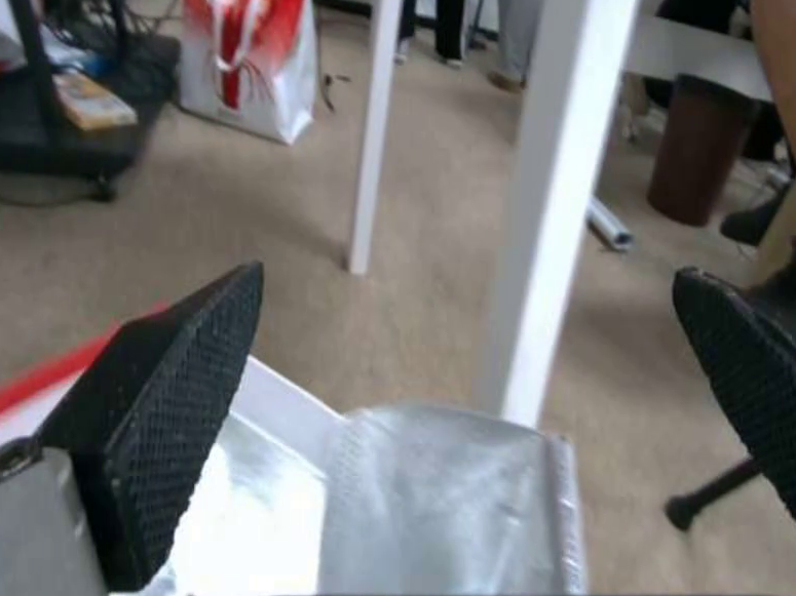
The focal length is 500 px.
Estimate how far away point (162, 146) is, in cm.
105.8
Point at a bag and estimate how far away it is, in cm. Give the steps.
Pixel: (249, 32)
Edges: (183, 33), (314, 38)
Apparent size = sqrt((314 - 183)**2 + (38 - 33)**2) = 131 px
True size ~ 30.0 cm
Distance from the camera = focal length * true size / apparent size = 500 * 30.0 / 131 = 114.5 cm
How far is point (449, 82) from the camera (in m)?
1.965
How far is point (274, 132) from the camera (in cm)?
120.1
